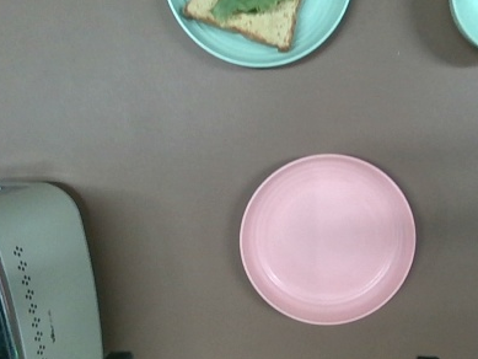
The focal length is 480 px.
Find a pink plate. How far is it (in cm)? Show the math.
Location: (326, 237)
Endpoints: (240, 239), (415, 239)
Apparent size = 415 - 240 = 175 px
True size: about 20.0 cm
Depth = focal length * true size / apparent size = 480 * 20.0 / 175 = 54.9 cm
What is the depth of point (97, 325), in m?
0.539
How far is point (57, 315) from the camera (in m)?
0.452
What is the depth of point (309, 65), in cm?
52.3
